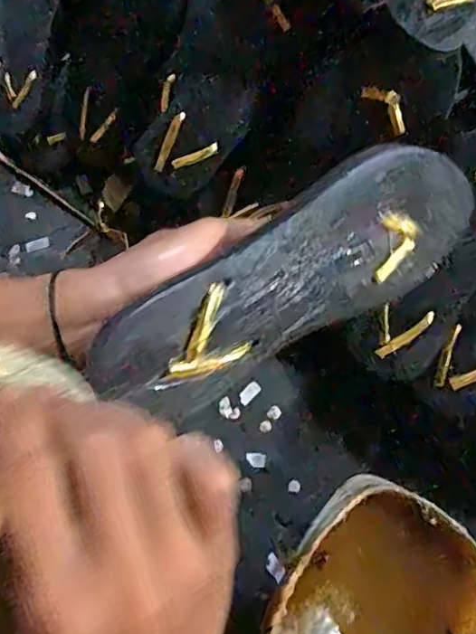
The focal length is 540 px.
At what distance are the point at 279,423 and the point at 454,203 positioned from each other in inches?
11.29

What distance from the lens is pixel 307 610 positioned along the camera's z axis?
1.486 ft

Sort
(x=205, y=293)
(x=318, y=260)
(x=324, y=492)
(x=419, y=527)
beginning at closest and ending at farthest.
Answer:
(x=205, y=293)
(x=318, y=260)
(x=419, y=527)
(x=324, y=492)

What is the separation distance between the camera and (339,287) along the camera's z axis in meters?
0.298

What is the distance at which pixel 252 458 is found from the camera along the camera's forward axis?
1.754 feet

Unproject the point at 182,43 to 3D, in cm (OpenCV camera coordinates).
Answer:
(-5.0, -24.9, 46.4)

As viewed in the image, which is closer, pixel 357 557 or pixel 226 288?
pixel 226 288

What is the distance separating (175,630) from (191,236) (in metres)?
0.160

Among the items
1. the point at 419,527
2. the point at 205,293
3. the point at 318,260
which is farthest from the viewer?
the point at 419,527

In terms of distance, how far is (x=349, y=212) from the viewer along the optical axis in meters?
0.281

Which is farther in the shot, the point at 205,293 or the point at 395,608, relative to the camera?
the point at 395,608

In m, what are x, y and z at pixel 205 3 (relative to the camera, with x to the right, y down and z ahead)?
(-0.028, -0.274, 0.441)

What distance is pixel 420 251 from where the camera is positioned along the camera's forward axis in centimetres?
32.1

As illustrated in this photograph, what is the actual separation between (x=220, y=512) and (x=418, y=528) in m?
0.304

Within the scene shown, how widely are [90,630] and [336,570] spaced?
325 millimetres

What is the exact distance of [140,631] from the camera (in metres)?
0.181

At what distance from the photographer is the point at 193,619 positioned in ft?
0.662

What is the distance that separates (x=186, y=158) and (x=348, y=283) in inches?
9.21

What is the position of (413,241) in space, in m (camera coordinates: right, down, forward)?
(0.102, -0.045, 0.311)

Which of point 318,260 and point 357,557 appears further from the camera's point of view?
point 357,557

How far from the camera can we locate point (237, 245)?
0.851 ft

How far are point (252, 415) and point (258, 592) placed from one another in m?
0.151

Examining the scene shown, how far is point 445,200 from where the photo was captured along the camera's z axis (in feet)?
1.022
